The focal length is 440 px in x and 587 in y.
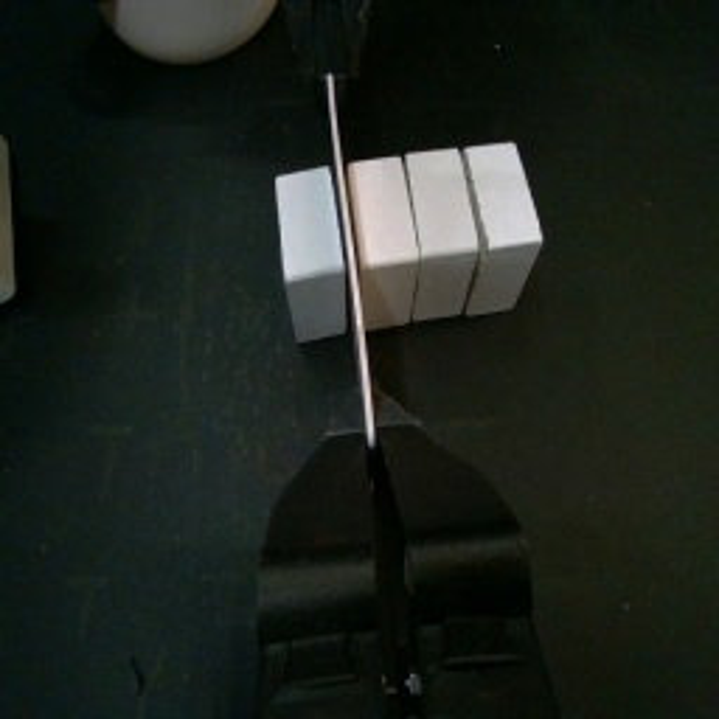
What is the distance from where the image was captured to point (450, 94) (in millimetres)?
188

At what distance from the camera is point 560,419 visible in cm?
14.7

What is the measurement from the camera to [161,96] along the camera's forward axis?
18.9 centimetres

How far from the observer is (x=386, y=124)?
0.606ft

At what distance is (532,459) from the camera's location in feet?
0.472

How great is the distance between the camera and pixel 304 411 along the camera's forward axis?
150mm

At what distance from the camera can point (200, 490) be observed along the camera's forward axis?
0.468 ft

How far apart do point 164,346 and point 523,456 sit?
12.7 cm

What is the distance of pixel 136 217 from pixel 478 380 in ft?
0.452

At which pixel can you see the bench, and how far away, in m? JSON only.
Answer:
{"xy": [141, 450], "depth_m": 0.146}

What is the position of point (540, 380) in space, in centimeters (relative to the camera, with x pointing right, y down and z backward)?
(6.1, 0.5, -15.0)

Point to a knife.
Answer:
(355, 282)

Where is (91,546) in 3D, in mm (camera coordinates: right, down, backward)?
(-86, 44, -138)

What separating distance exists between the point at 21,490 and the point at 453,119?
0.190 meters

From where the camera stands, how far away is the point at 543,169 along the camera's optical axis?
176 mm

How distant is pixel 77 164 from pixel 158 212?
0.041m
